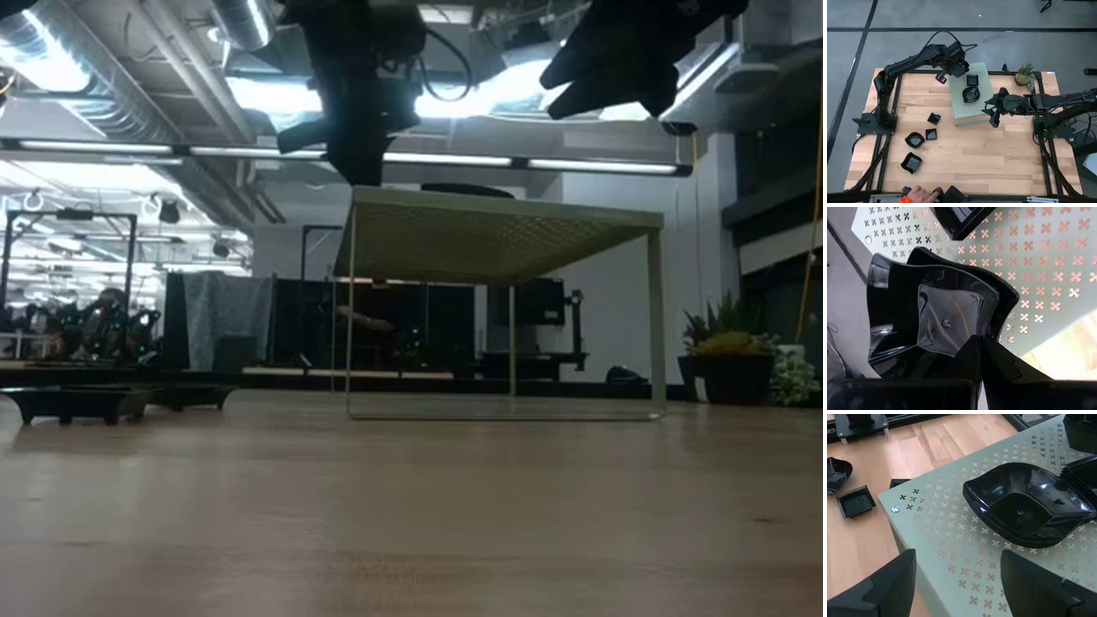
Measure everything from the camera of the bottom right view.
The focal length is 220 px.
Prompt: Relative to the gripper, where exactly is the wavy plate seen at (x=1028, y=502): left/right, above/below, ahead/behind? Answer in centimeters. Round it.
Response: 7 right, then 1 up, then 9 forward

